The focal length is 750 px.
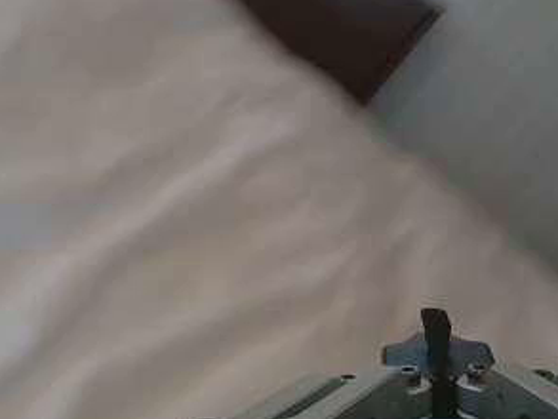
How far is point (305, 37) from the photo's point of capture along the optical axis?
294.0 cm

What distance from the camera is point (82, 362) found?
17.70 inches

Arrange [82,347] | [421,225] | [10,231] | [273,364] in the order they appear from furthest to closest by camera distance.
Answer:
1. [421,225]
2. [273,364]
3. [10,231]
4. [82,347]

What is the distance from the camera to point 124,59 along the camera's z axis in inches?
34.82

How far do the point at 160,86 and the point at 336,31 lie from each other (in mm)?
2122

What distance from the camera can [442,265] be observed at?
40.61 inches

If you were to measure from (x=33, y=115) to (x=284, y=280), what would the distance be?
0.249 m

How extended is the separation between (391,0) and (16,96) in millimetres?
2409

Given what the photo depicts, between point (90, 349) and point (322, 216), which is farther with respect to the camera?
point (322, 216)

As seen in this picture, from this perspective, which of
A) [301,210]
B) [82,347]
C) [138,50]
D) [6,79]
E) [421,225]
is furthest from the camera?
[421,225]

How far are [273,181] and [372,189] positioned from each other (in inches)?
10.97

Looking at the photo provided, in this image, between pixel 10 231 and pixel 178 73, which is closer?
pixel 10 231

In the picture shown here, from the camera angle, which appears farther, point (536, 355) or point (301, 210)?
point (536, 355)

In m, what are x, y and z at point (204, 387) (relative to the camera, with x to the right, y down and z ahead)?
(-0.046, 0.113, 0.496)

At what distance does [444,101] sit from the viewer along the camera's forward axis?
3390 mm

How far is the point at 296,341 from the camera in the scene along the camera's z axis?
610mm

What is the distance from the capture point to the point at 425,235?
1.101 metres

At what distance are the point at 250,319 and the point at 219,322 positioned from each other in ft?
0.116

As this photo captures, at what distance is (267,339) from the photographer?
58.5 centimetres

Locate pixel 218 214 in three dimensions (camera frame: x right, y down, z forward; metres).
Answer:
(-0.054, 0.004, 0.709)

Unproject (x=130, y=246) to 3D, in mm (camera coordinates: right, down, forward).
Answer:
(-107, 27, 577)

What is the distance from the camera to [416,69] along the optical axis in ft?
11.030

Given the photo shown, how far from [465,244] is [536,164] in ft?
7.815
